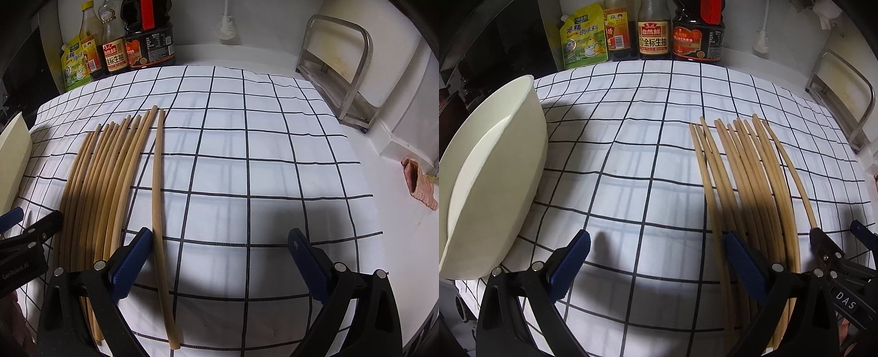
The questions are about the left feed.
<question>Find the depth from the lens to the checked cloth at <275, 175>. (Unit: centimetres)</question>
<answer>14.3 centimetres.</answer>
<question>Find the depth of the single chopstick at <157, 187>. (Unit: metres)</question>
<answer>0.133 metres.</answer>
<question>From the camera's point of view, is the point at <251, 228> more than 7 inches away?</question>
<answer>No.</answer>
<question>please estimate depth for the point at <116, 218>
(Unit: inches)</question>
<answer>4.6 inches.</answer>
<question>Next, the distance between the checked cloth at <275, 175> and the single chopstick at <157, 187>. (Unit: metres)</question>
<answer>0.101 metres.</answer>
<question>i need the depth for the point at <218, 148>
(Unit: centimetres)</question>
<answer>15.9 centimetres.</answer>
